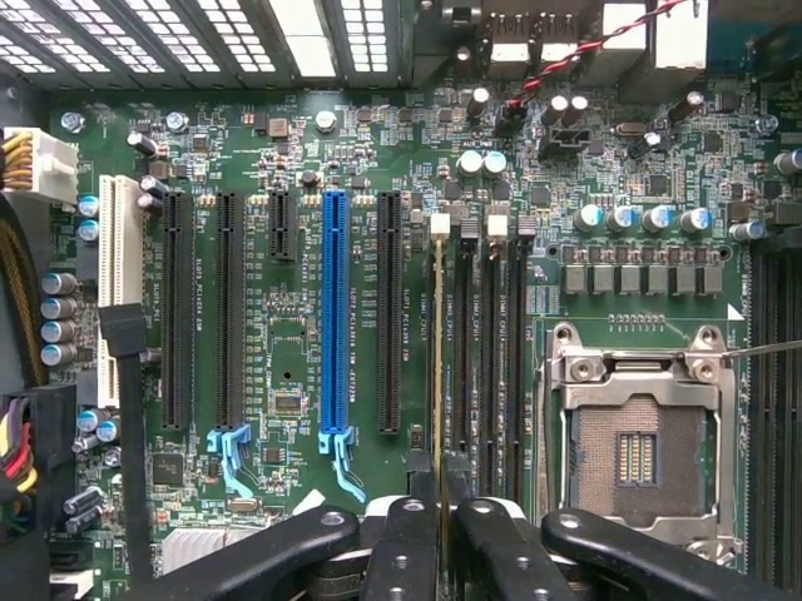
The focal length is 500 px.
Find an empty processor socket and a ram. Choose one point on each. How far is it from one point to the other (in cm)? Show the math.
Empty processor socket: at (639, 438), depth ≈ 18.8 cm
Ram: at (437, 339), depth ≈ 18.6 cm
Offset in the image plane ≈ 8.7 cm
Depth offset = 18.8 − 18.6 = 0.2 cm
Distance = √(offset in the image plane² + depth offset²) = √(8.7² + 0.2²) = 8.7 cm
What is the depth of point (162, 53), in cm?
16.7
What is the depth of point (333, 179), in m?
0.191
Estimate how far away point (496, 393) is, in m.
0.189
